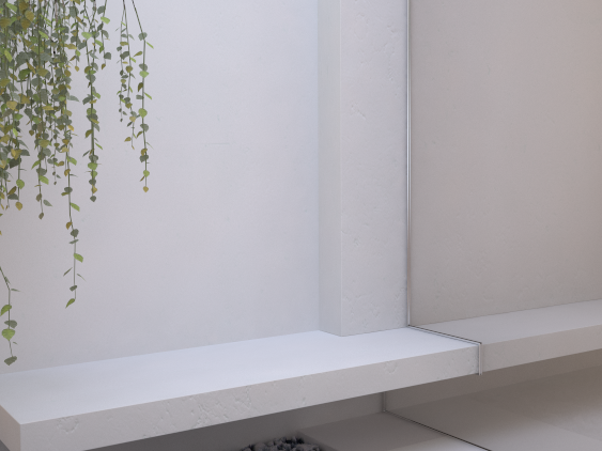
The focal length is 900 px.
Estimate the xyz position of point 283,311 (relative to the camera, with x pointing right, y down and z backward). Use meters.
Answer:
(-0.05, 0.33, -3.67)

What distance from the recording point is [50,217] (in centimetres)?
331

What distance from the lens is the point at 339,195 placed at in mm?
3546

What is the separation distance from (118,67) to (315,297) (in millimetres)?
1118

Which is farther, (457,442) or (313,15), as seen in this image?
(313,15)

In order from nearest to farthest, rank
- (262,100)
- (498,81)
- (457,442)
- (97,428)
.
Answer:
(97,428)
(498,81)
(457,442)
(262,100)

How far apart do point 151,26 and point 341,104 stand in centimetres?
70

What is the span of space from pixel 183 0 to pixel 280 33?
0.37 metres

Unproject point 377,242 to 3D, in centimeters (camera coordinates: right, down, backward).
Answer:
(30, 7, -361)

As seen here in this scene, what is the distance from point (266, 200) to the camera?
11.9 ft

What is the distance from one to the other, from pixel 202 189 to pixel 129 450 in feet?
3.09

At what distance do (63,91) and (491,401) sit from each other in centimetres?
172

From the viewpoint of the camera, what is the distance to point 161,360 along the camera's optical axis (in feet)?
10.9

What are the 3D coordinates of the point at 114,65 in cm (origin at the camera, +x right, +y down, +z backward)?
(-60, -54, -336)

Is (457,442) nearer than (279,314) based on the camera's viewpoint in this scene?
Yes

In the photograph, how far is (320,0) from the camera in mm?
3636

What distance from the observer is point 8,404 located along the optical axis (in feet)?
9.38

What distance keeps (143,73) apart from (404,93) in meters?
1.20

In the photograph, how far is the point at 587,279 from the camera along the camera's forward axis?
8.89ft

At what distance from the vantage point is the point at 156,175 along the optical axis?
3.44 metres

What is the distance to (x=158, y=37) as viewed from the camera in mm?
3419

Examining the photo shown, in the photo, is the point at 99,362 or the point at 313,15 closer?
the point at 99,362

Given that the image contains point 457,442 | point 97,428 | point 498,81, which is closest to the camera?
point 97,428
